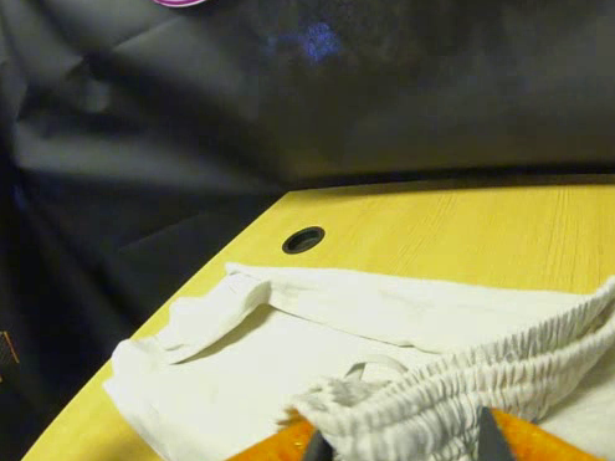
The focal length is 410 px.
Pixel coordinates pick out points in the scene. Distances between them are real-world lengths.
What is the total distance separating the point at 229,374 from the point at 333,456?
20.8cm

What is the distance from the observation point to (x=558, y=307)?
23.0 cm

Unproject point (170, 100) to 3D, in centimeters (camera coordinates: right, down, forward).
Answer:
(-20.9, -21.5, 53.8)

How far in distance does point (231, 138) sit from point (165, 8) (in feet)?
0.781

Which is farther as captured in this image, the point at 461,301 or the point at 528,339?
the point at 461,301

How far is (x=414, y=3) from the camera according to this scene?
0.308m

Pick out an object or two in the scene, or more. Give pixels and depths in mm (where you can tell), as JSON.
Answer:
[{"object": "cuffs", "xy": [199, 319]}, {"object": "table", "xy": [596, 232], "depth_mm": 278}, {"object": "gathered elastic waist", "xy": [497, 375], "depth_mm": 130}]

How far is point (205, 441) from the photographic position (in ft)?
0.788

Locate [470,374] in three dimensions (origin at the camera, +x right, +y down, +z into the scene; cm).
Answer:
(5.9, 6.2, 13.2)

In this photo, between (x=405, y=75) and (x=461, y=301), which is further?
(x=405, y=75)

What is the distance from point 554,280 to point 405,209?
0.215 metres

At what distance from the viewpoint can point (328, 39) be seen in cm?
37.8

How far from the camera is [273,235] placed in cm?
52.9

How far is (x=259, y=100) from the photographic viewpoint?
0.480 m

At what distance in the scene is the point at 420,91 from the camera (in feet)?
1.230

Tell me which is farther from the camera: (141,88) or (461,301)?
(141,88)

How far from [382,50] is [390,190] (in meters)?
0.210

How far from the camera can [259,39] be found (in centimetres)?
41.1
